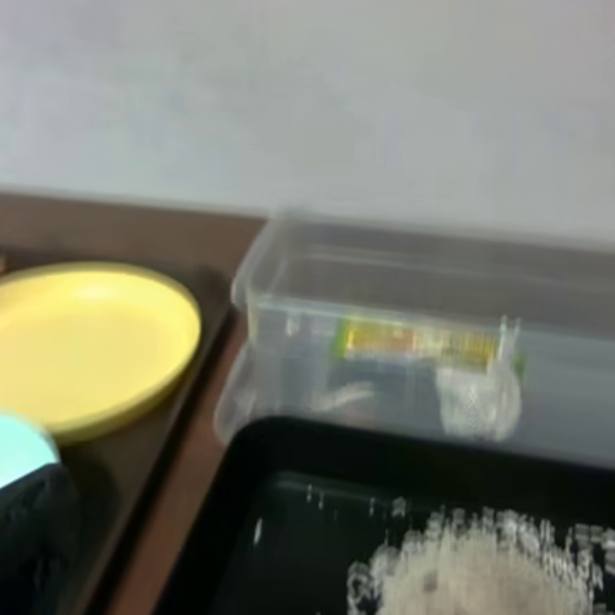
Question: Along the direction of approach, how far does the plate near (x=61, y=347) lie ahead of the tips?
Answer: 267 mm

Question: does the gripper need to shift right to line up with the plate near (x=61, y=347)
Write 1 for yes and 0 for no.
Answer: 0

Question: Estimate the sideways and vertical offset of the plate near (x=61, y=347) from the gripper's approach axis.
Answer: left by 196 mm and down by 114 mm

